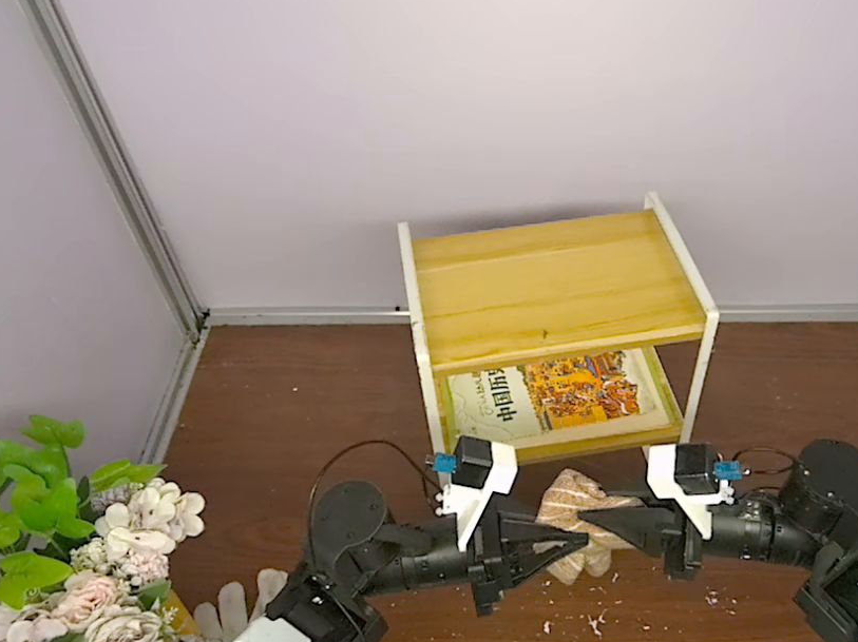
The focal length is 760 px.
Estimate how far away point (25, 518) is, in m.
0.61
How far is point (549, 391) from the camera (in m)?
0.92
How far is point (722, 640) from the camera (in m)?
0.90
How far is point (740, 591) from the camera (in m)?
0.94
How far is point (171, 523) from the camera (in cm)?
69.0
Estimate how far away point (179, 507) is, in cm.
69.8
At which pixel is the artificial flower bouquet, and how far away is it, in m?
(80, 543), 0.661 m
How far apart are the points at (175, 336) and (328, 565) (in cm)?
84.9
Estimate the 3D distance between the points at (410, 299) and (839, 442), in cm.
41.1
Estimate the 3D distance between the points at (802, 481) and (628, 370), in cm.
39.8
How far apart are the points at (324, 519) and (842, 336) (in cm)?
95.4
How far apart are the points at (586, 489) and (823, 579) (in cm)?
19.2
